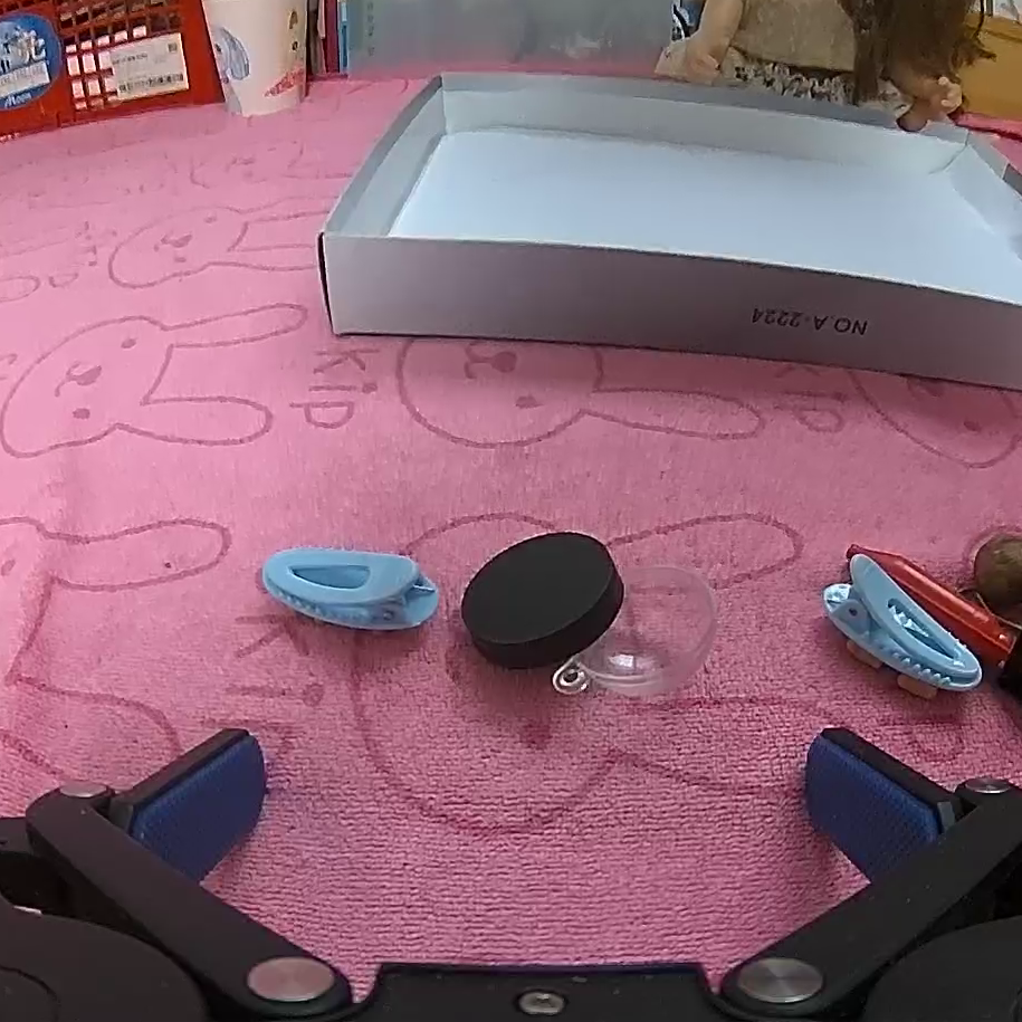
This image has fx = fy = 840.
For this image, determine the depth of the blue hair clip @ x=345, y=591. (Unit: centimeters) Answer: I'd estimate 17.2 cm.
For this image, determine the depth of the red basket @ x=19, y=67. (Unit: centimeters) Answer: I'd estimate 47.4 cm.
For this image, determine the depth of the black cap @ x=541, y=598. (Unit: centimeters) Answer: I'd estimate 16.9 cm.
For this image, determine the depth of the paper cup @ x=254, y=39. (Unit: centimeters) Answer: I'd estimate 43.6 cm.
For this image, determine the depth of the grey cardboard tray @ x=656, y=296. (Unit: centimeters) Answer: I'd estimate 24.2 cm.
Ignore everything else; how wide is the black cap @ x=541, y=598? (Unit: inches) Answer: roughly 1.3 in
